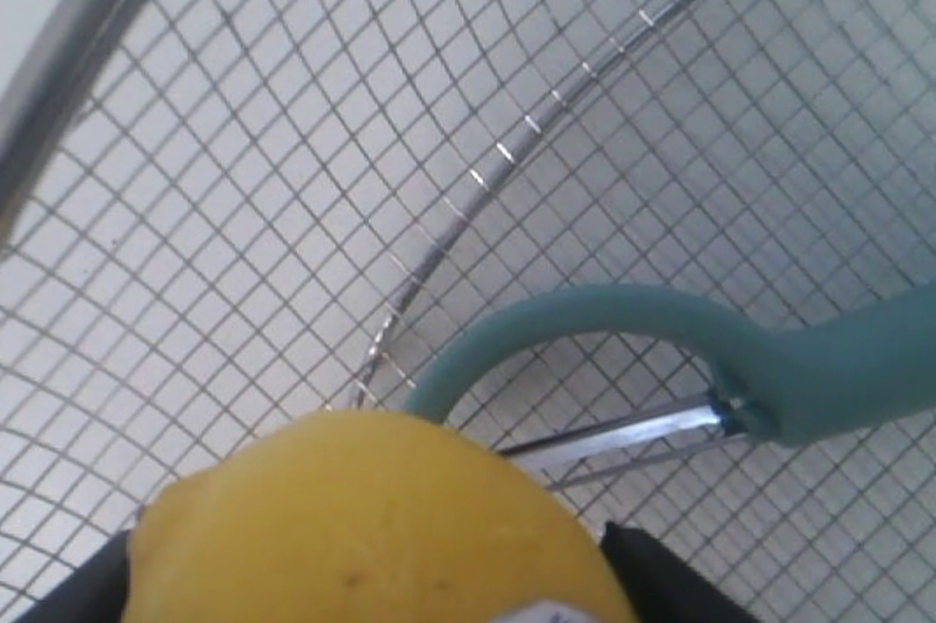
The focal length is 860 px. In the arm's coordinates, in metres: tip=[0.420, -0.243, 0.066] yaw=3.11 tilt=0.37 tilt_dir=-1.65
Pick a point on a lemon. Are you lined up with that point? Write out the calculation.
Lemon: pixel (374, 618)
Where the gripper would land: (383, 589)
Offset right in the picture ~ -0.002 m
Offset up in the picture ~ 0.008 m (measured in the arm's xy plane; from this camera angle, the point appears below the landing spot)
Picture right, in the arm's axes = (cos(yaw), sin(yaw)) = (cos(3.11), sin(3.11)) = (-1.000, 0.032)
Picture up, in the arm's axes = (-sin(yaw), cos(yaw)) = (-0.032, -1.000)
Move = offset right * picture right + offset up * picture up = -0.002 * (-1.000, 0.032) + 0.008 * (-0.032, -1.000) = (0.002, -0.008) m
New position = tip + move = (0.420, -0.243) + (0.002, -0.008) = (0.422, -0.251) m
Length of the move = sqrt(0.002**2 + (-0.008)**2) = 0.008 m
Lined up (within 0.02 m)? 0.008 < 0.02, so yes
